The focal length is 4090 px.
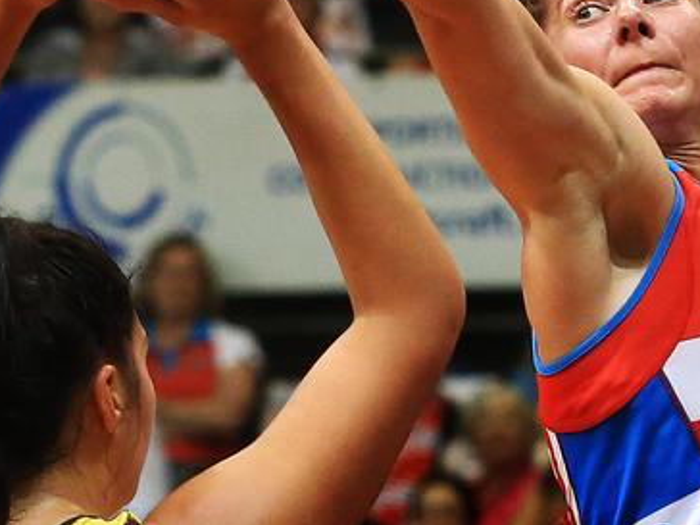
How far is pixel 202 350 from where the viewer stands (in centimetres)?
1489

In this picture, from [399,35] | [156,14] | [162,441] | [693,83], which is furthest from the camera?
[399,35]

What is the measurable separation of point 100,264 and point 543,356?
1327 mm

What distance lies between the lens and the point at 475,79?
545cm

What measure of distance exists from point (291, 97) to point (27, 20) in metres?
0.53

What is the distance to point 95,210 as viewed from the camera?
15903 millimetres

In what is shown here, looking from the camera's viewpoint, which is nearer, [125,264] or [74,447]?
[74,447]

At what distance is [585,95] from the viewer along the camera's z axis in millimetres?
5719

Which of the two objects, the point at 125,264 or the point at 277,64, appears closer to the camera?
the point at 277,64

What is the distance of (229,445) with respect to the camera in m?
14.8

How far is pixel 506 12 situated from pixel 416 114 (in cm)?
1042

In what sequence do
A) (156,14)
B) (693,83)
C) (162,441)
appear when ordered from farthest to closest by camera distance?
(162,441)
(693,83)
(156,14)

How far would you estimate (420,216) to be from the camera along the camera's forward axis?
475cm

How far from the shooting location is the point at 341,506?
4.58 meters

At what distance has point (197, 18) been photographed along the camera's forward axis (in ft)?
14.8

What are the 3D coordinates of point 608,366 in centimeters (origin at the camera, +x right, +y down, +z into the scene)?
(36, 15, 574)

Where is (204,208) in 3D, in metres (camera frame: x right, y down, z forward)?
(-0.56, -0.21, 15.91)

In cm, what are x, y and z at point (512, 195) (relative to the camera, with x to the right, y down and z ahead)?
(23, -10, 578)

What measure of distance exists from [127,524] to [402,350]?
391 mm

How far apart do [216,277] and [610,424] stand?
1001 cm

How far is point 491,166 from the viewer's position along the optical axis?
5715 millimetres

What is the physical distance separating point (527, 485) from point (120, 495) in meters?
9.92

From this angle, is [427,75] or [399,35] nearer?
[427,75]
